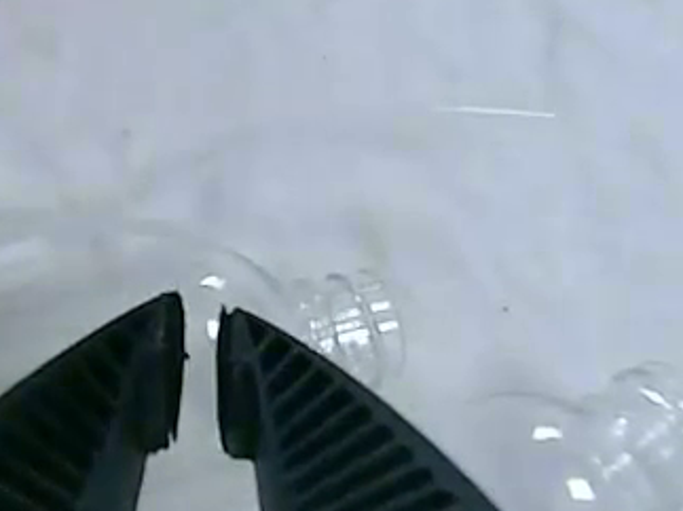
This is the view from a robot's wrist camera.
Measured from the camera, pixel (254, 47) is 8.9 inches away.
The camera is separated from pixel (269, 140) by 8.6 inches.
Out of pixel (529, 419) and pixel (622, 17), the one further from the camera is pixel (622, 17).
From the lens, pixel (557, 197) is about 8.8 inches away.
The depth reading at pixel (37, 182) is 8.3 inches.
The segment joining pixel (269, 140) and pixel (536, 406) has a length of 3.3 inches.
